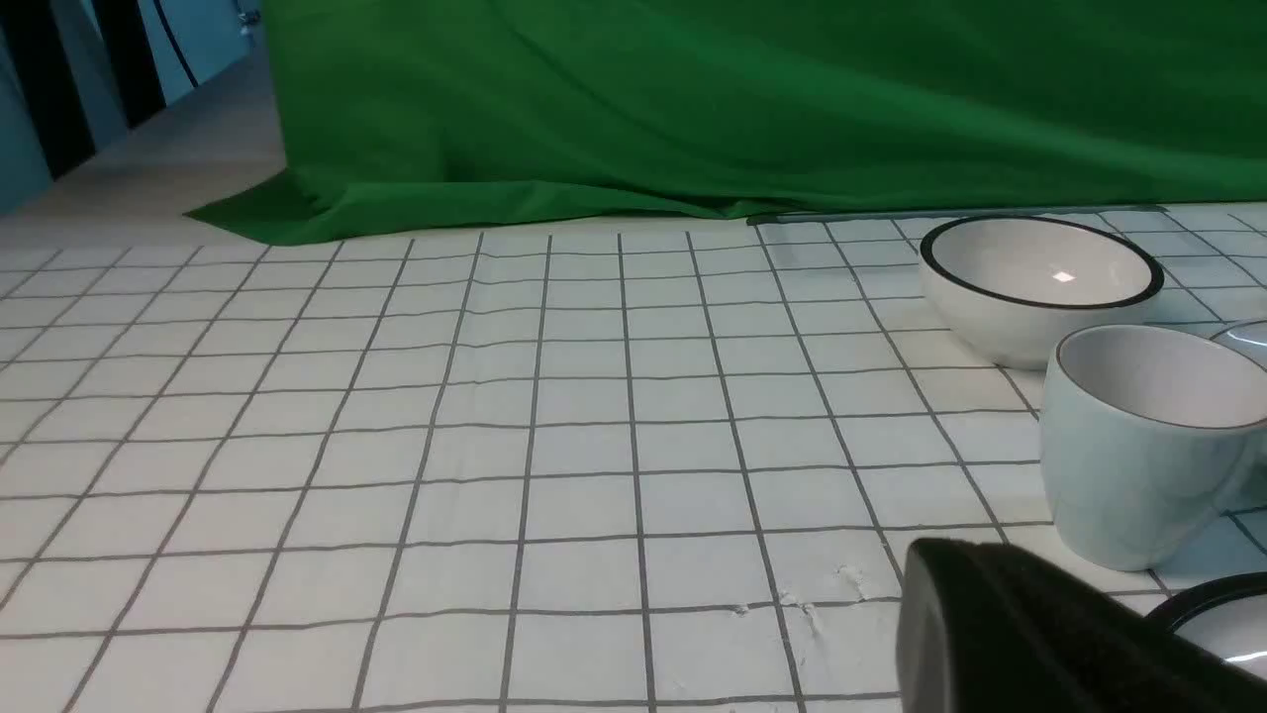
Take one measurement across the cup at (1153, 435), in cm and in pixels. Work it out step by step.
Physical size ~ 9.0 cm
Endpoints: (1153, 327), (1153, 566)
Apparent size = 566 - 327 = 239 px
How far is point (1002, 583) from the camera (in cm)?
10.2
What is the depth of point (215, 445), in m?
0.418
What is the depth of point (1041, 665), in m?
0.088
